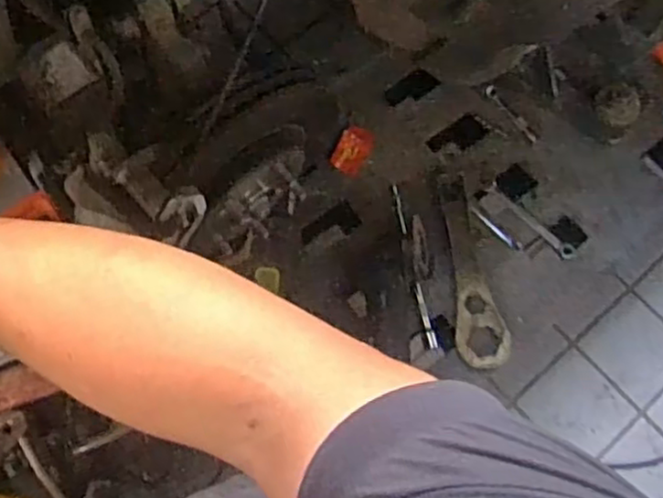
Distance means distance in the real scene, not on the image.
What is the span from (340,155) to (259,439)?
37.45 inches

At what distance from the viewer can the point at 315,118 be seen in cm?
119.8

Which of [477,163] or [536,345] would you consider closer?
[477,163]

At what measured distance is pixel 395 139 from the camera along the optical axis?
1.263 m

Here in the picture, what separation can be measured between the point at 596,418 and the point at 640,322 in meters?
0.285

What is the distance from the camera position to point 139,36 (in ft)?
2.179

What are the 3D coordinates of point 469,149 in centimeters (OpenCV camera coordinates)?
(24.5, -17.6, 129.8)

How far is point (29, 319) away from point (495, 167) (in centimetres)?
107.6

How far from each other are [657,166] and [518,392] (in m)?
0.618

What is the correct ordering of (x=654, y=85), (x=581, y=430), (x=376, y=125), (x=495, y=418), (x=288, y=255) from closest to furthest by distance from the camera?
(x=495, y=418), (x=288, y=255), (x=376, y=125), (x=654, y=85), (x=581, y=430)

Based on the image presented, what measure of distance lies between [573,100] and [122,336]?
1.154 meters

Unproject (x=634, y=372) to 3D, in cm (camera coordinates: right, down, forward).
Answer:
(75.9, 30.9, 186.1)

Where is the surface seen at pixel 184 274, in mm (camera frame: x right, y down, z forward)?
(-71, 12, 343)

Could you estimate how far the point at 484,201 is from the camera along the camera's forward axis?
1.287 metres

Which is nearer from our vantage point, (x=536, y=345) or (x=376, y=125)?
(x=376, y=125)

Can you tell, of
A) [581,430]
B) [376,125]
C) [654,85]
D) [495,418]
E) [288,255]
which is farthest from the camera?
[581,430]

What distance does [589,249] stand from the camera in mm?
1317

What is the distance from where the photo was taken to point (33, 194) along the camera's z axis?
101.5 centimetres

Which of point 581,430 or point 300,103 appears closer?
point 300,103

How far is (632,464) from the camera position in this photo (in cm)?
183.4

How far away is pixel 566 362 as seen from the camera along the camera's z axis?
181.8 centimetres

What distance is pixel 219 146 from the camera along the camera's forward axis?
0.742m

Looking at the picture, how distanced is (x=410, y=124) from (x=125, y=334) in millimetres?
1018
